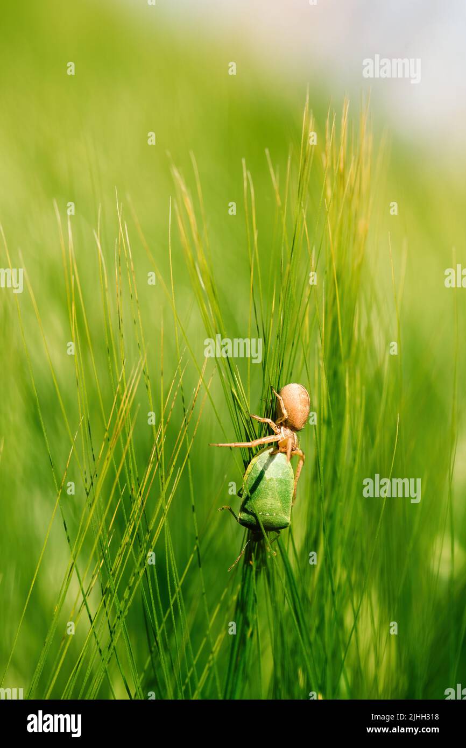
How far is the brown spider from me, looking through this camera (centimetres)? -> That's 9.4 cm.
